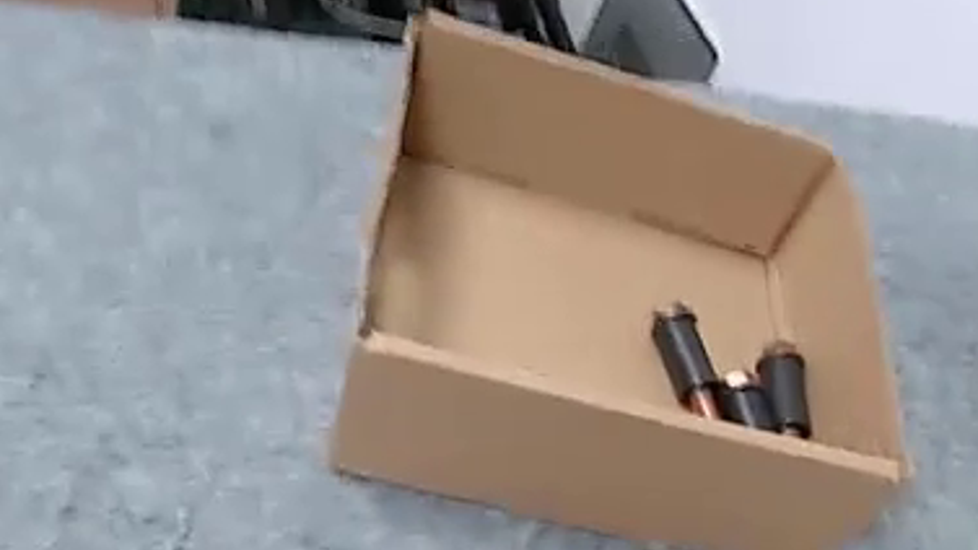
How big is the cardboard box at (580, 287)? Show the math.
Actual span ≈ 20.6 cm
Endpoints: (370, 241), (887, 354)
Apparent span = sqrt((887 - 370)^2 + (354 - 241)^2) = 529 px
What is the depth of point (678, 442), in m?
0.370
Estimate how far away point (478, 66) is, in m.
0.476
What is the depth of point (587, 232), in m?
0.509
